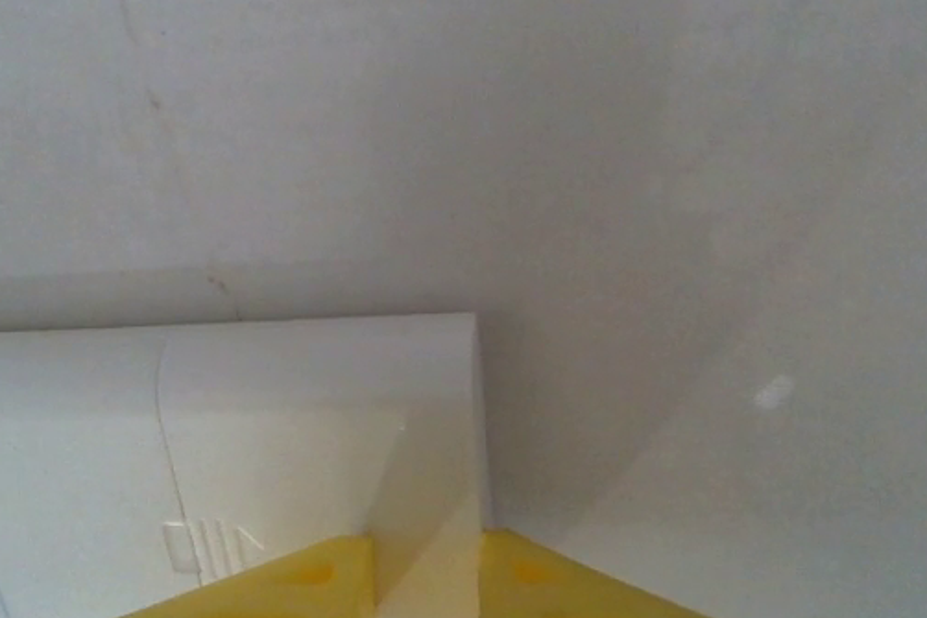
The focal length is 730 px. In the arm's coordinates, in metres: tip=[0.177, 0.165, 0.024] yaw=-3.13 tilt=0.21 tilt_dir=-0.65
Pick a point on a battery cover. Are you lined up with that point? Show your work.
Battery cover: at (305, 452)
Going straight down, the gripper lands at: (418, 572)
Error right in the picture ≈ -0.012 m
Error up in the picture ≈ 0.020 m
Picture right, in the arm's axes = (cos(yaw), sin(yaw)) = (cos(-3.13), sin(-3.13)) = (-1.000, -0.012)
Picture up, in the arm's axes = (-sin(yaw), cos(yaw)) = (0.012, -1.000)
Move = error right * picture right + error up * picture up = -0.012 * (-1.000, -0.012) + 0.020 * (0.012, -1.000) = (0.012, -0.020) m
Target = tip + move = (0.177, 0.165) + (0.012, -0.020) = (0.189, 0.145) m
Length of the move = sqrt(0.012^2 + (-0.020)^2) = 0.023 m
Lined up (within 0.02 m)? 0.023 >= 0.02, so no
